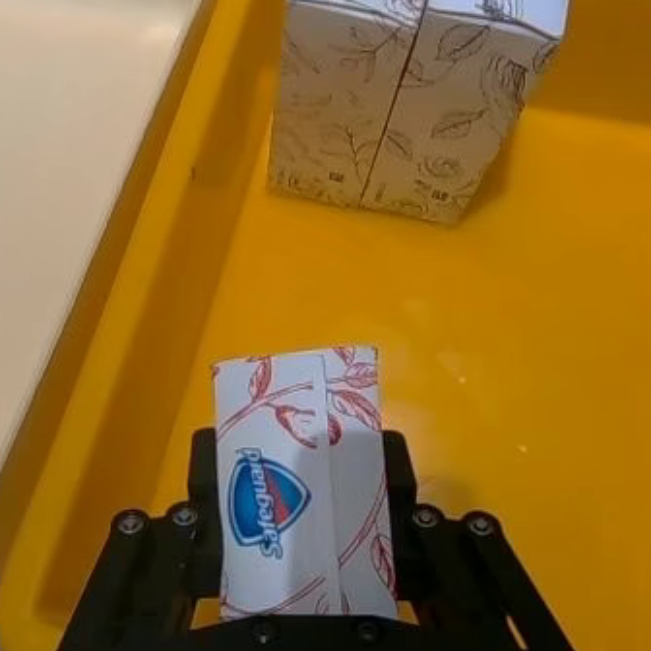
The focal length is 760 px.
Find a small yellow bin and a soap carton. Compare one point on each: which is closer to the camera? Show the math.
Small yellow bin: at (609, 349), depth ≈ 25.6 cm
Soap carton: at (493, 20), depth ≈ 18.9 cm
Compare the depths: 18.9 < 25.6
Closer to the camera: soap carton
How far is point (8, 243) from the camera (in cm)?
29.7
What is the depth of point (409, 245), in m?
0.28
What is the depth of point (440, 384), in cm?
25.8
